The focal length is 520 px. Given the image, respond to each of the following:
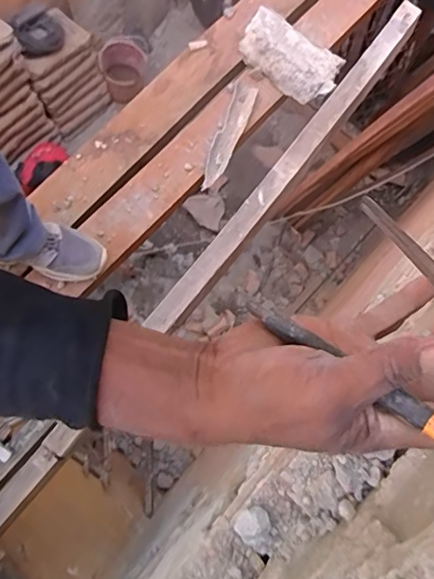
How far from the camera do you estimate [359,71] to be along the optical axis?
3.838 feet

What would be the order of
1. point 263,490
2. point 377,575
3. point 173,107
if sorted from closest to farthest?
point 377,575
point 263,490
point 173,107

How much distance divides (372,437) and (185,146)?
1071 mm

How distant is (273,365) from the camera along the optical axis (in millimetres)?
253

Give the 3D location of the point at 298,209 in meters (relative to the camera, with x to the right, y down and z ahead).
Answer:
(0.457, -0.451, 2.927)

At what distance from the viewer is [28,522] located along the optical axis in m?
1.437

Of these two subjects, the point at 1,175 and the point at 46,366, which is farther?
the point at 1,175

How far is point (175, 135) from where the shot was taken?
1243mm

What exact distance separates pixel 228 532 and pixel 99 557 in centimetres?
83.8

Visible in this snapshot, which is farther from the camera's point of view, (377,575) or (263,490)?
(263,490)

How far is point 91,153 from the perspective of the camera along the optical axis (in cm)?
121.5

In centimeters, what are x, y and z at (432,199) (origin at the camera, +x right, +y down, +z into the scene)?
(73.9, -30.8, 177.7)

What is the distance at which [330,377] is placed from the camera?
0.799 ft

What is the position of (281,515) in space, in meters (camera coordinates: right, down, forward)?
(0.105, 0.365, 0.845)

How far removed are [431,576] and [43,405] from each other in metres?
0.399

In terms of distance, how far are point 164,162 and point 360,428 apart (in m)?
1.053

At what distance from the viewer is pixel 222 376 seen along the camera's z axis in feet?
0.906

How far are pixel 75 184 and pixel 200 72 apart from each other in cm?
41.9

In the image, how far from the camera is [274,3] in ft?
4.359

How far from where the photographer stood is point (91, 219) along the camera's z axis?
1172 mm

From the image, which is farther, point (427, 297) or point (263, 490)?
point (263, 490)

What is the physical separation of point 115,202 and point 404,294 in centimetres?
95.3

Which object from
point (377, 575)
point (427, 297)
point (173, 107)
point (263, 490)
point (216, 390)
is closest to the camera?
point (216, 390)
